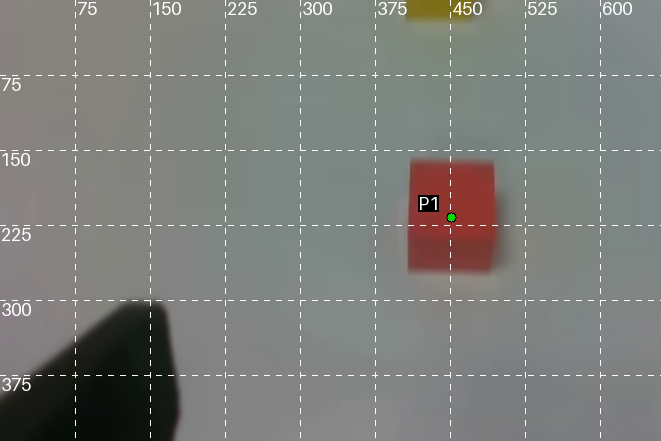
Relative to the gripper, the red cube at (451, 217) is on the right.
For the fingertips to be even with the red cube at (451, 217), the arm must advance 21.4 cm.
